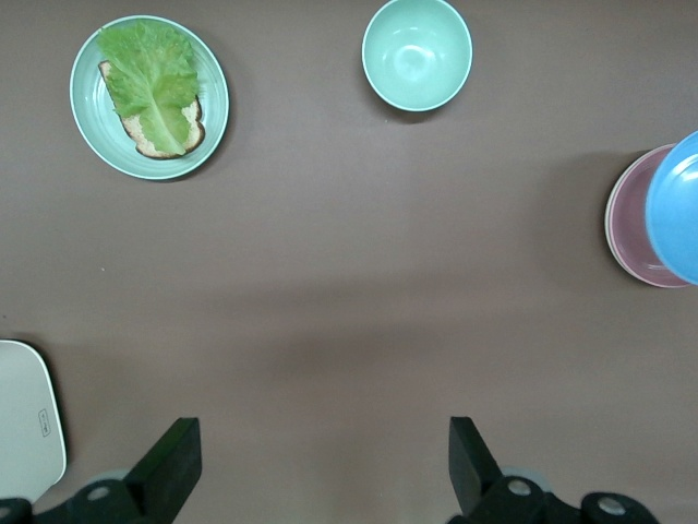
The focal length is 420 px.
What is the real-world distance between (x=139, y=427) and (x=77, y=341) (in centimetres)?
15.7

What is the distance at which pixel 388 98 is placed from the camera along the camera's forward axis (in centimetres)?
53.7

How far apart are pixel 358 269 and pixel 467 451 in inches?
18.99

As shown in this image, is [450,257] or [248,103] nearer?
[248,103]

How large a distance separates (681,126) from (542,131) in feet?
0.640

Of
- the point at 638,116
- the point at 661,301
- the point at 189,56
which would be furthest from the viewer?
the point at 661,301

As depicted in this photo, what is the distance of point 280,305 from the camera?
60.9 centimetres

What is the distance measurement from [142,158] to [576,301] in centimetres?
64.5

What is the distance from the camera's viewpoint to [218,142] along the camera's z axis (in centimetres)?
56.2

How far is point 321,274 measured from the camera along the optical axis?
1.979 feet

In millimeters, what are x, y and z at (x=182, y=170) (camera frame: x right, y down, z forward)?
(-224, -126, 556)

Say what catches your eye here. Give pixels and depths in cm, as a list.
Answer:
- pink plate [627, 218]: 58.9 cm

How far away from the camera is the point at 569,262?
61.1 cm

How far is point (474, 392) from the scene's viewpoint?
2.097 ft

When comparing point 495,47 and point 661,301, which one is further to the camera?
point 661,301

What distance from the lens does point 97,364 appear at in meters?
0.617

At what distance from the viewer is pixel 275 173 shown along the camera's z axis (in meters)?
0.579

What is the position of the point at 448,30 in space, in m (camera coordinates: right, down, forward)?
(0.121, -0.298, 0.528)
